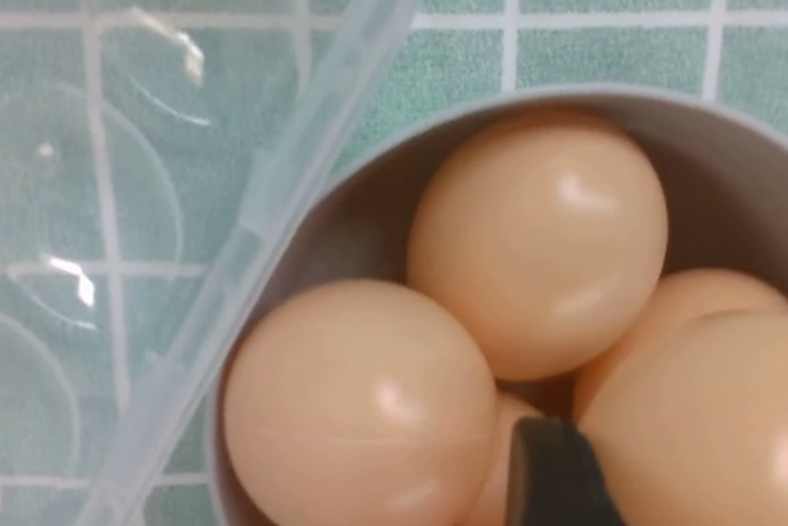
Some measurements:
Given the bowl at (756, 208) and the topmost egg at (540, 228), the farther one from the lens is the bowl.
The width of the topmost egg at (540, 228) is 38 mm.
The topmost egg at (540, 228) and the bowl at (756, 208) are 50 mm apart.
